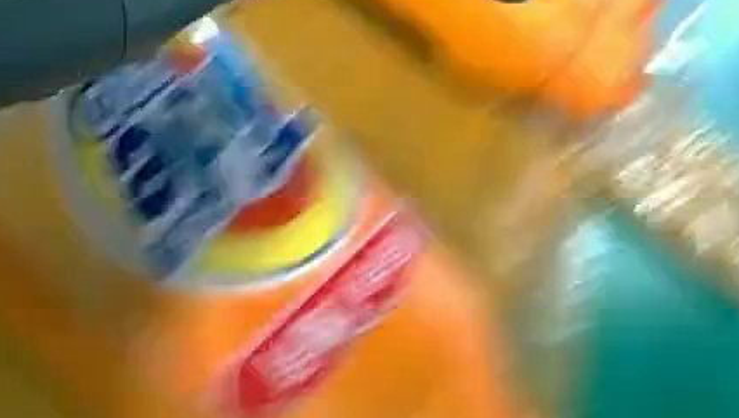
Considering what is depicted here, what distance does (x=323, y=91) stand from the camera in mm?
297

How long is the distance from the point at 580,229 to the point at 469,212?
0.213ft

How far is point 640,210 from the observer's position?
378 millimetres

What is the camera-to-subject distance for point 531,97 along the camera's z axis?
0.372 metres

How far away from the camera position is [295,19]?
0.315 metres

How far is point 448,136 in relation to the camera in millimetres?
325

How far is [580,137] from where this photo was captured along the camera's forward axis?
387 millimetres

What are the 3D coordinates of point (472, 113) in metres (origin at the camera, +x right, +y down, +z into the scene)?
(0.048, -0.045, 0.346)

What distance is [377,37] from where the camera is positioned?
0.340 metres

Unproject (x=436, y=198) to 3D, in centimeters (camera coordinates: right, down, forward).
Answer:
(2.6, -0.5, 29.6)

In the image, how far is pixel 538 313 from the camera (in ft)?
0.959

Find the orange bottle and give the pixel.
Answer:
(268, 299)
